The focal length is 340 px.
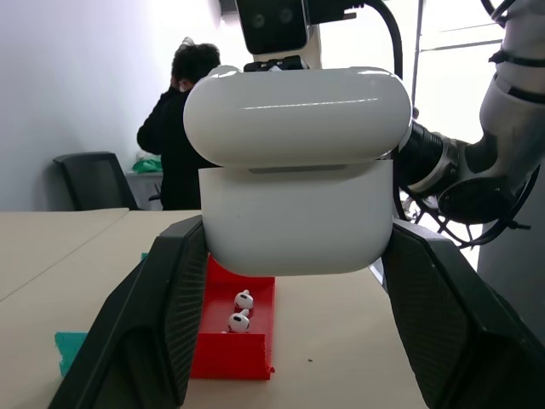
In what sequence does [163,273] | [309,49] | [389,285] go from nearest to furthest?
[163,273], [389,285], [309,49]

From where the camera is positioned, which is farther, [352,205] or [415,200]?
[415,200]

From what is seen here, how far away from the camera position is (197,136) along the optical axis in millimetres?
76

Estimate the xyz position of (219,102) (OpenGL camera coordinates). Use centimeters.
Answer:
(-1.2, 2.3, -7.4)

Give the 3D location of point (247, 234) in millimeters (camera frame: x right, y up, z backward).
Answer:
(-6, -8, -87)

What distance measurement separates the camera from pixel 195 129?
0.076 meters

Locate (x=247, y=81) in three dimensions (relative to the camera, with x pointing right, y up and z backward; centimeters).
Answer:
(-0.5, 2.8, -7.6)

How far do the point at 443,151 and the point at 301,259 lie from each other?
28.0 centimetres

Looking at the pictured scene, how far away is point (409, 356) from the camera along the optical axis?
0.077m

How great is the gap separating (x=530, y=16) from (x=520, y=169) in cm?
12.2

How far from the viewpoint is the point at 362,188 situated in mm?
84

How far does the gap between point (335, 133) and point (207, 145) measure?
0.095 feet

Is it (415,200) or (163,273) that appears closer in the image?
(163,273)

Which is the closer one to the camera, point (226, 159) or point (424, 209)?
point (226, 159)

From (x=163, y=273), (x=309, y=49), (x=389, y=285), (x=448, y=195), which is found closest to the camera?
(x=163, y=273)

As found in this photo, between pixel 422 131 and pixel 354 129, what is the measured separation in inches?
10.46

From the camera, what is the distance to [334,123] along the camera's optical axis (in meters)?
0.072

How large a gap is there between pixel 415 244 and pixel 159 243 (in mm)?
59

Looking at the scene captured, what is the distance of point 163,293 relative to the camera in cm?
6.4

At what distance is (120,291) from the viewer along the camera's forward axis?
65 mm

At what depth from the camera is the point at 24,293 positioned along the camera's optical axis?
0.415 metres

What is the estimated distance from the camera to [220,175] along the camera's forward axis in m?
0.087

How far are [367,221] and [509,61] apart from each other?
0.269m
